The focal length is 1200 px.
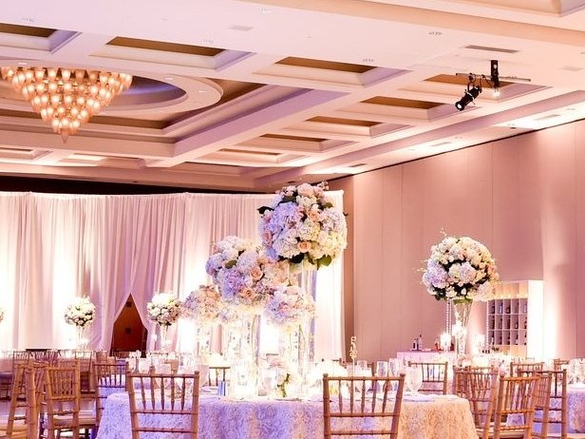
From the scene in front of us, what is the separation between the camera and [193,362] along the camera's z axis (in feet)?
20.1

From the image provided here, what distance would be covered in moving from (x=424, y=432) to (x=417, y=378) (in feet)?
0.83

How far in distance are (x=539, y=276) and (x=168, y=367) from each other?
947 centimetres

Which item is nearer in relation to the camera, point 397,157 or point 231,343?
point 231,343

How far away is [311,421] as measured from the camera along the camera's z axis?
527cm

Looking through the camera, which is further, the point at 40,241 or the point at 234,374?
the point at 40,241

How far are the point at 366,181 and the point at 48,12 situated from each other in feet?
32.4

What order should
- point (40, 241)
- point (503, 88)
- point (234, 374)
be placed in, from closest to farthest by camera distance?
point (234, 374) < point (503, 88) < point (40, 241)

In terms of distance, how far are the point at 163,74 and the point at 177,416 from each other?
722 cm

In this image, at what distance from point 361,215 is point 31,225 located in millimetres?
5093

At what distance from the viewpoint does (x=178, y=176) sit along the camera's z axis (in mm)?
19382

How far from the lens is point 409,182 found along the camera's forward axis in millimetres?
17571

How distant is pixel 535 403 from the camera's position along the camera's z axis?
251 inches

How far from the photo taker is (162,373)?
5393 millimetres

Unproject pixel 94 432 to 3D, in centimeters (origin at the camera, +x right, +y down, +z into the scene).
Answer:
(-129, 139, 781)

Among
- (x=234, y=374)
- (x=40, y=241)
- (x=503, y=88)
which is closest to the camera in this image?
(x=234, y=374)

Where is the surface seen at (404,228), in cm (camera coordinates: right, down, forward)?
(165, 13, 1771)

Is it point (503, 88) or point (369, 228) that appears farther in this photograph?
point (369, 228)

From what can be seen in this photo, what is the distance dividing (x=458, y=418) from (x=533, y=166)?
9.84m

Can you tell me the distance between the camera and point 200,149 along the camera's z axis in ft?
53.6

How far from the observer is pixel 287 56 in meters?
10.8

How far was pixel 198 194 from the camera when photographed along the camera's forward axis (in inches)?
739

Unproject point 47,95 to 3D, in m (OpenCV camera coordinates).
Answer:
(-2.53, -1.28, 12.35)
